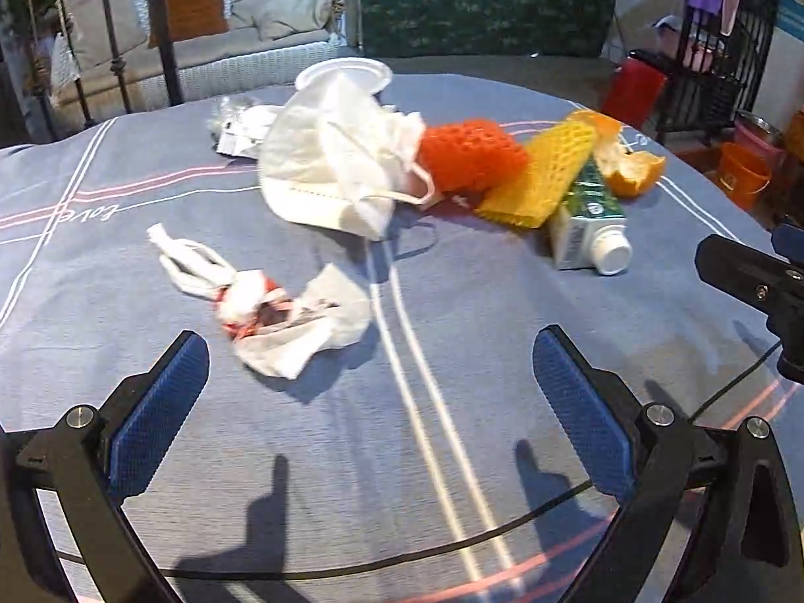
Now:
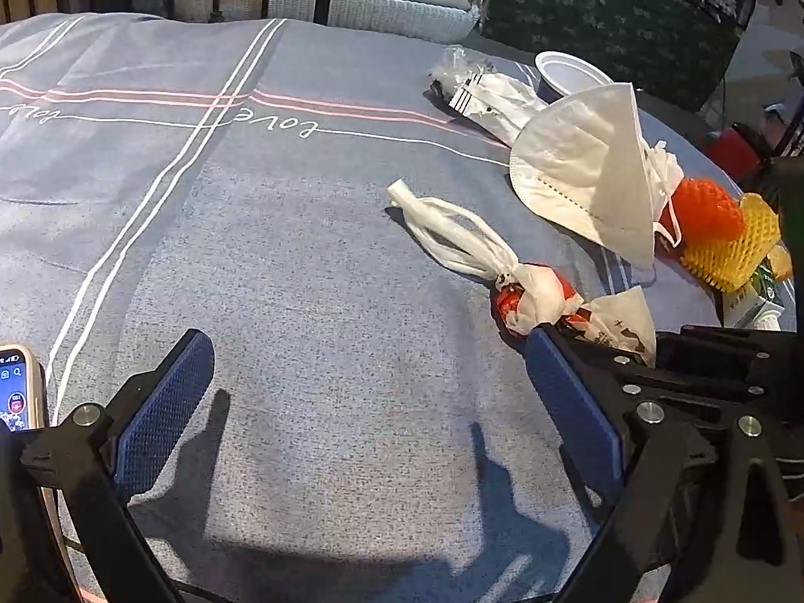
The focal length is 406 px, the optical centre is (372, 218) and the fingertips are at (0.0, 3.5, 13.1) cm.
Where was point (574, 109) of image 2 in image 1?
[295, 115]
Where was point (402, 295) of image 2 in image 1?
[149, 321]
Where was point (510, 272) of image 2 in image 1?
[222, 282]
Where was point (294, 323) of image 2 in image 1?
[76, 358]
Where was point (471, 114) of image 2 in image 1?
[241, 151]
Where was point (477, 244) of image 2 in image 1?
[203, 267]
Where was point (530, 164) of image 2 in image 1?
[278, 179]
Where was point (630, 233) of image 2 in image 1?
[365, 210]
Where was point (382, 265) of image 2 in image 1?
[141, 302]
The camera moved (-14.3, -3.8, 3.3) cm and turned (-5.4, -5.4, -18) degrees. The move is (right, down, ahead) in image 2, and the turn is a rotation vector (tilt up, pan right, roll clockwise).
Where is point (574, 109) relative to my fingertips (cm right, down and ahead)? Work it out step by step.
Match in image 1: (295, 115)
Lens distortion: too large to triangulate
Estimated depth ≈ 24.3 cm
Right of the camera ≈ 13.6 cm
Down from the camera ≈ -7.3 cm
From the fingertips = (right, down, depth) - fingertips = (13.6, -7.3, 24.3) - (0.0, 3.5, 13.1) = (13.6, -10.8, 11.2) cm
Is that point where the fingertips would close? no
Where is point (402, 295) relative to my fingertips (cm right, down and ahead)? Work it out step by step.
Match in image 1: (149, 321)
Lens distortion: too large to triangulate
Estimated depth ≈ 20.1 cm
Right of the camera = (x - centre x) * depth / focal length = (402 - 372) * 20.1 / 406 = 1.5 cm
Down from the camera = (y - centre y) * depth / focal length = (295 - 218) * 20.1 / 406 = 3.8 cm
From the fingertips = (right, down, depth) - fingertips = (1.5, 3.8, 20.1) - (0.0, 3.5, 13.1) = (1.5, 0.3, 7.0) cm
Is that point where the fingertips would close? no
